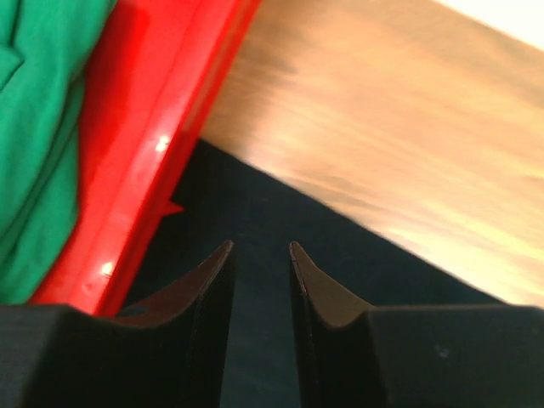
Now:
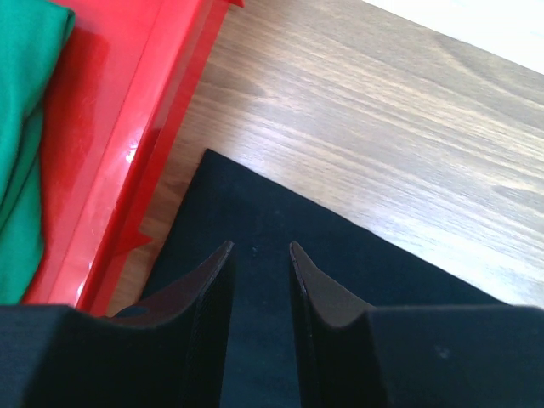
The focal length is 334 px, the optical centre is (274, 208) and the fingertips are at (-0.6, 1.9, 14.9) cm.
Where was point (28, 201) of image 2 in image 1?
[67, 166]
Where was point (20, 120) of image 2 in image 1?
[66, 84]
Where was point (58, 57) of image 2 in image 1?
[103, 25]
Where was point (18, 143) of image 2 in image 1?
[62, 106]
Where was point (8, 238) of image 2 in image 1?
[47, 199]
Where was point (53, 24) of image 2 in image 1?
out of view
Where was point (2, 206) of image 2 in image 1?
[44, 168]
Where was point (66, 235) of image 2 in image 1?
[101, 202]
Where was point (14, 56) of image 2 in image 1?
[63, 24]
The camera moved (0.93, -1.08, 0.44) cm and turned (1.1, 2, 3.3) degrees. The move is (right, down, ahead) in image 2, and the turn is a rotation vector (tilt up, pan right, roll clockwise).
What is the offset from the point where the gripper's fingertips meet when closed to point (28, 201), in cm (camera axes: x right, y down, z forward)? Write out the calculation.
Same point in image 1: (67, 166)
Lens distortion: small
With the camera's turn undone = (67, 166) rotated by (-1.1, -2, -3.3) degrees = (49, 184)
Disparity in x = 49 - 28 = 21 px
Pixels from centre = 49 - 274 = -225 px
Depth = (focal length * move right - pixels from centre * move ahead) / disparity = (334 * 0.93 - (-225) * 0.44) / 21 = (310.62 - (-99)) / 21 = 409.62 / 21 = 19.5 cm
Right of the camera: about -14.6 cm
Down from the camera: about -0.4 cm
From the fingertips = (right, down, depth) - fingertips = (-14.6, -0.4, 19.5) - (-0.6, 1.9, 14.9) = (-14.0, -2.3, 4.6) cm
Between the fingers? no
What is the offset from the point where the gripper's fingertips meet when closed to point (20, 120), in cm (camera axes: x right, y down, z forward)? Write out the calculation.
Same point in image 1: (66, 84)
Lens distortion: small
With the camera's turn undone = (66, 84) rotated by (-1.1, -2, -3.3) degrees = (44, 101)
Disparity in x = 44 - 20 = 24 px
Pixels from centre = 44 - 274 = -230 px
Depth = (focal length * move right - pixels from centre * move ahead) / disparity = (334 * 0.93 - (-230) * 0.44) / 24 = (310.62 - (-101.2)) / 24 = 411.82 / 24 = 17.2 cm
Right of the camera: about -13.3 cm
Down from the camera: about -4.6 cm
From the fingertips = (right, down, depth) - fingertips = (-13.3, -4.6, 17.2) - (-0.6, 1.9, 14.9) = (-12.7, -6.5, 2.3) cm
Between the fingers? no
